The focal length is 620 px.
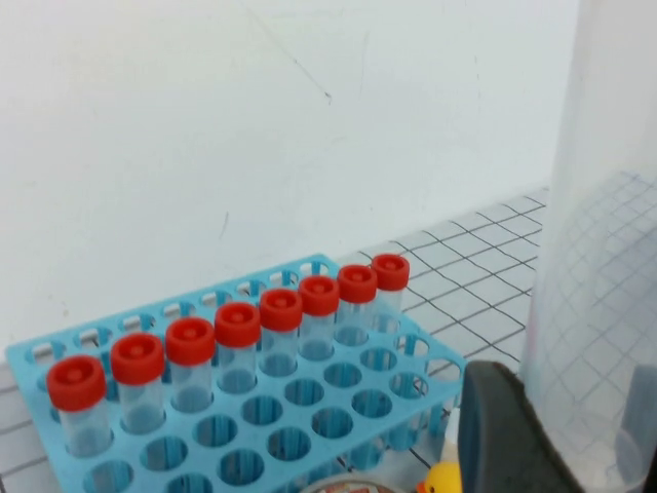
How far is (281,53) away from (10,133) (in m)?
0.231

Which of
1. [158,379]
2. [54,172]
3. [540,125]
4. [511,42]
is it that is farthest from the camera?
[540,125]

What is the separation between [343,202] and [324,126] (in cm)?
9.7

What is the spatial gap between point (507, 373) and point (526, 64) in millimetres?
771

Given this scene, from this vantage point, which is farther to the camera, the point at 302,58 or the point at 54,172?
the point at 302,58

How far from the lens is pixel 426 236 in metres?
0.786

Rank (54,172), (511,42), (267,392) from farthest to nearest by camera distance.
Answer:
(511,42) > (54,172) > (267,392)

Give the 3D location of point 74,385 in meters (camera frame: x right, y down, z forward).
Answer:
(-0.136, 0.071, 0.334)

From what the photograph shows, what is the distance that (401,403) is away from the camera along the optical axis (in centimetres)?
41.9

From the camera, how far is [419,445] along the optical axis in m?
0.459

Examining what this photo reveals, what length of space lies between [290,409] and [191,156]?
0.784 ft

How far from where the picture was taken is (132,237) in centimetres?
52.5

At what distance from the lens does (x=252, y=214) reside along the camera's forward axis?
601 millimetres

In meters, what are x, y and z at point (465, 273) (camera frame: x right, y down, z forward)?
(0.152, 0.024, 0.705)

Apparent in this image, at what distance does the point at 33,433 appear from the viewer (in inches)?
17.39

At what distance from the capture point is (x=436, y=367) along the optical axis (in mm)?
484

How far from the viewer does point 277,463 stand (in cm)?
36.7

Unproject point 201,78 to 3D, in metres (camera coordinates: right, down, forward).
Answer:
(-0.105, -0.141, 0.507)

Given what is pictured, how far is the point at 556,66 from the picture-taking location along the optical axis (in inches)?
33.46

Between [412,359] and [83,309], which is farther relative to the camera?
[83,309]

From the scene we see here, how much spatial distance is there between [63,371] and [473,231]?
578 mm

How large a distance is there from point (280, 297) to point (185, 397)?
90mm

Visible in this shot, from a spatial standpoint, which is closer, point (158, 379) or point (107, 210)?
point (158, 379)
